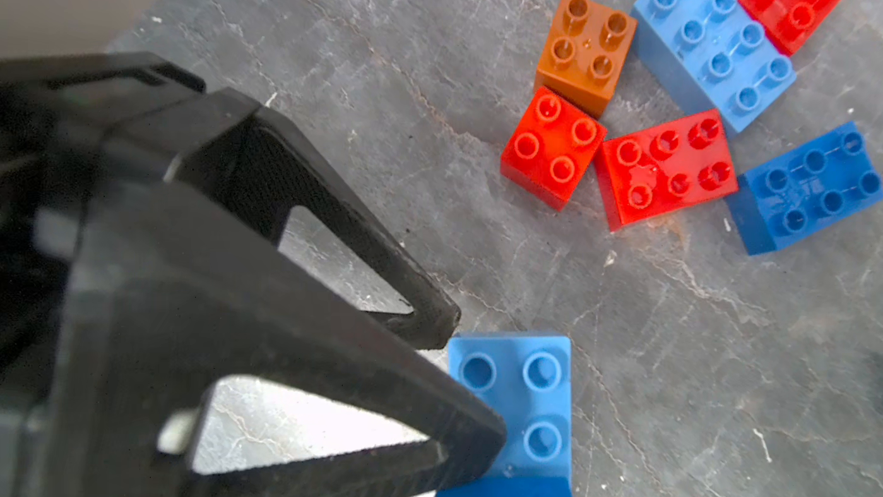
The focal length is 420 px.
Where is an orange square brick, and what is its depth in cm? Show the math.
Position in the image: (582, 61)
Edge pixels: (547, 41), (622, 69)
Size in pixels = √((622 - 547)² + (69 - 41)²) = 80 px
Physical size ≈ 3.0 cm
Depth = focal length · physical size / size in pixels = 420 · 3.0 / 80 = 15.8 cm
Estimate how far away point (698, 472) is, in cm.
18.6
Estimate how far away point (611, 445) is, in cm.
18.6
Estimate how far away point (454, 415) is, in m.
0.087
